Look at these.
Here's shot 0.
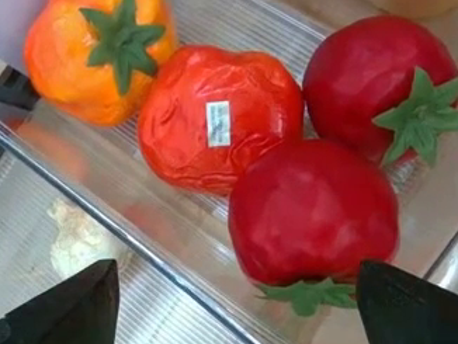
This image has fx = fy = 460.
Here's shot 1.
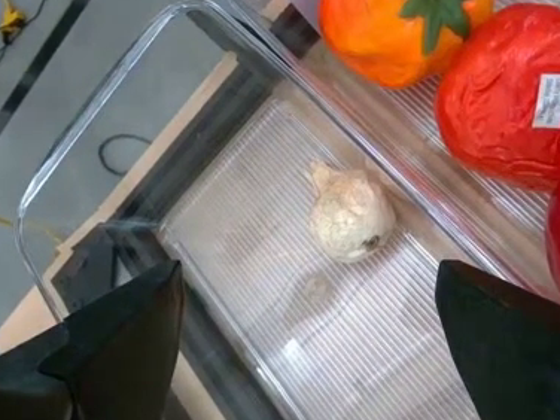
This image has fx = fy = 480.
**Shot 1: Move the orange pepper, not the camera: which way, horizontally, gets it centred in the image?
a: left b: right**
a

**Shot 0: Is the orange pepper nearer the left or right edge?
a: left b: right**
a

